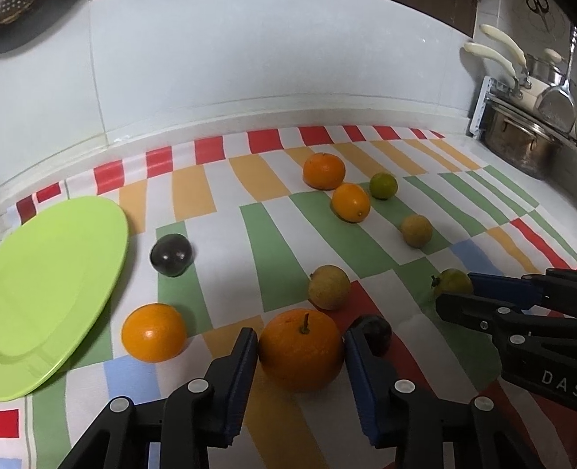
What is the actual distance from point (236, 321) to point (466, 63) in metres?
0.661

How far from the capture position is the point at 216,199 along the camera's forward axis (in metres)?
0.258

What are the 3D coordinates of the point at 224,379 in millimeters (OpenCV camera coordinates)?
(-22, 47, 79)

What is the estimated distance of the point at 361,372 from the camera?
0.284 ft

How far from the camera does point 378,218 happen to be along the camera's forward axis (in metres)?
0.240

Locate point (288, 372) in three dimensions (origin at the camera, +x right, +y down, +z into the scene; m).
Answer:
(0.000, 0.058, 0.104)

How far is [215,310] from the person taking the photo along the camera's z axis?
16.1cm

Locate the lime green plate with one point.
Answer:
[38, 293]

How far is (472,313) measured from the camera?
119 mm

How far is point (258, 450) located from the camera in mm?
99

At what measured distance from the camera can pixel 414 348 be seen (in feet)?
0.463

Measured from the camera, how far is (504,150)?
437 millimetres

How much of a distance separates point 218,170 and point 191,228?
4.13 inches

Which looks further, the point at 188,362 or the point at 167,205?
the point at 167,205

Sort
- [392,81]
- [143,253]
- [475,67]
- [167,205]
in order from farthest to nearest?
[475,67]
[392,81]
[167,205]
[143,253]

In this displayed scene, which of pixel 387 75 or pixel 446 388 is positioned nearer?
pixel 446 388

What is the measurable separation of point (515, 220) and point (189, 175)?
0.409m

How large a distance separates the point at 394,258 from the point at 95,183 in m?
0.348

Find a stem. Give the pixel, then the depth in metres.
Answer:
(304, 327), 0.110 metres
